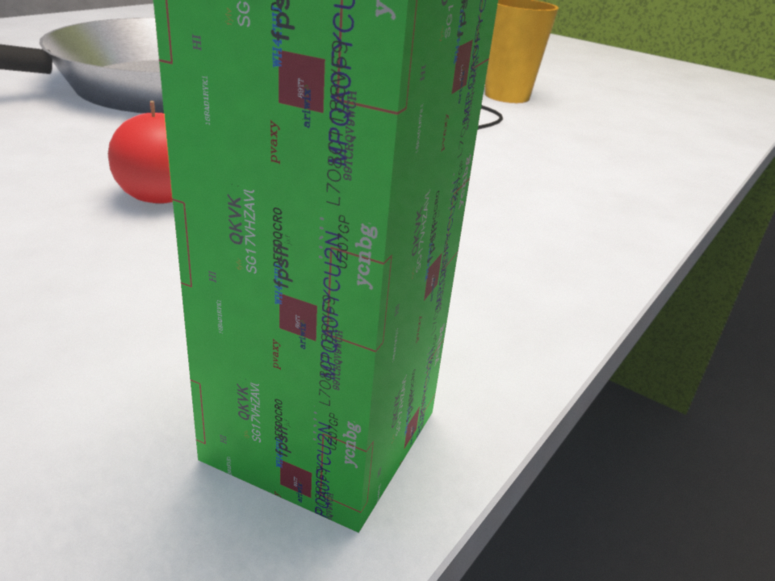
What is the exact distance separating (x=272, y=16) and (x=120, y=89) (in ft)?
1.63

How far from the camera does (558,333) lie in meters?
0.37

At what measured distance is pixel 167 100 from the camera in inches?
7.51

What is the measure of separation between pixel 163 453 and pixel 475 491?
12.8 centimetres

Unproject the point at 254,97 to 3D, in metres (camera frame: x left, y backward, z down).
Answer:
(0.036, -0.178, -0.052)

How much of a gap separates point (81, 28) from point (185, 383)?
0.57 metres

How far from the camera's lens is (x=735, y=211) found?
107.2 cm

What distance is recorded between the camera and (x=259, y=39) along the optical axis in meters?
0.17

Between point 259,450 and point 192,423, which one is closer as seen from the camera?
point 259,450

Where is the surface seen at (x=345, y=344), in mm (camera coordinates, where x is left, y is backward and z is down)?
(13, -205, 17)

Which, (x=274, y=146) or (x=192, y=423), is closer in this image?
(x=274, y=146)

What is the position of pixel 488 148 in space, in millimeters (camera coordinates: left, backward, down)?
(-95, -619, -133)

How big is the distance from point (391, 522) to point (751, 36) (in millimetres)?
999

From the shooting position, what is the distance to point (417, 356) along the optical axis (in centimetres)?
25.0

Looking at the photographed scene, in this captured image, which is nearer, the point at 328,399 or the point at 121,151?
the point at 328,399

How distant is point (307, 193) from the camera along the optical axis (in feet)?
0.61

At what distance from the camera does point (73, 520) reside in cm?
24.2

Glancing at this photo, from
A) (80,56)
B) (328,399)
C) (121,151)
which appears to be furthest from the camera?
(80,56)

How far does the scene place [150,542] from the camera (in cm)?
23.7

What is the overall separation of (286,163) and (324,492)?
0.411ft

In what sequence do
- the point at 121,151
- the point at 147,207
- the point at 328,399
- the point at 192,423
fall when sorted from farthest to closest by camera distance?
the point at 147,207, the point at 121,151, the point at 192,423, the point at 328,399

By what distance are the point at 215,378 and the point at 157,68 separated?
0.60m

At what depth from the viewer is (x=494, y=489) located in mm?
271
